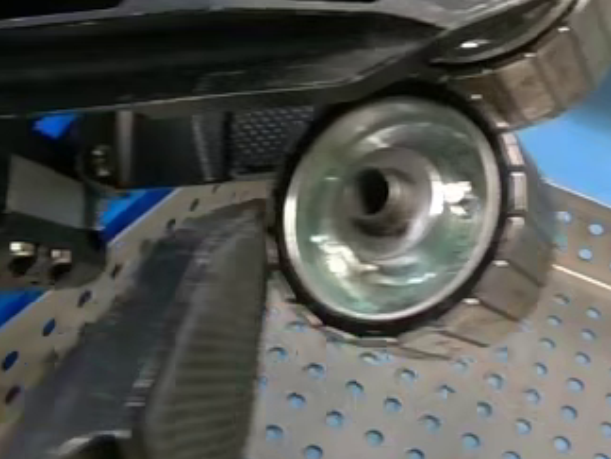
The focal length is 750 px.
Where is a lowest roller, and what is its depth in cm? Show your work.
Pixel: (400, 212)
Opposite edges: (276, 223), (551, 223)
Apparent span = 551 - 276 = 275 px
Physical span ≈ 3.8 cm
Depth = focal length · physical span / apparent span = 750 · 3.8 / 275 = 10.4 cm
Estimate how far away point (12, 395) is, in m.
0.206
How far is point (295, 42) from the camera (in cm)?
8.8
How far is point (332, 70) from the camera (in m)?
0.089
